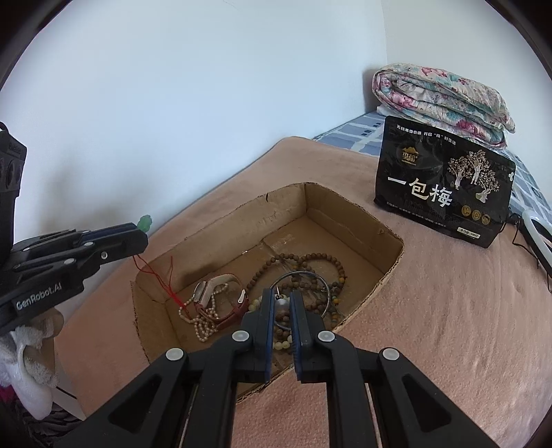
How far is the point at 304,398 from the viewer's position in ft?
0.505

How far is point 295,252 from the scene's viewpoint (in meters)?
0.271

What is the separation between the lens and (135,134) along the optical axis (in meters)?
0.263

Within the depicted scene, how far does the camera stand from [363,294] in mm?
216

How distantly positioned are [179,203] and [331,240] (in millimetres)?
299

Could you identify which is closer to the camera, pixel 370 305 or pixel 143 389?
pixel 143 389

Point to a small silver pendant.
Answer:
[283,305]

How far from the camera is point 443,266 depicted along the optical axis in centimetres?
22.4

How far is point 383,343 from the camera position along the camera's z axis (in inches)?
7.02

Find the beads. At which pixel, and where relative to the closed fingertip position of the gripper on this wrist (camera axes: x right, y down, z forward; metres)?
(313,258), offset (0.044, -0.013, 0.128)

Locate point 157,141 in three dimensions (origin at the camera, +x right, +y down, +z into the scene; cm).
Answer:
(-20.8, -17.1, 30.1)

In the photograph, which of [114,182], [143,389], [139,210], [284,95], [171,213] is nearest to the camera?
[143,389]

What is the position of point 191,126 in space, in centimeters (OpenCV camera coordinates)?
(-16.0, -21.1, 33.8)

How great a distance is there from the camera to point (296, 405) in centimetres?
15.0

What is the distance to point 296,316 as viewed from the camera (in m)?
0.091

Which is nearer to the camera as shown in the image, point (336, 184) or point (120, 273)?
point (120, 273)

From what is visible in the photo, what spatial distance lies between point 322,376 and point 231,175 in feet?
1.509

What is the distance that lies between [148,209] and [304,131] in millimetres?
494

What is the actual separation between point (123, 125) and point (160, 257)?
0.234 m
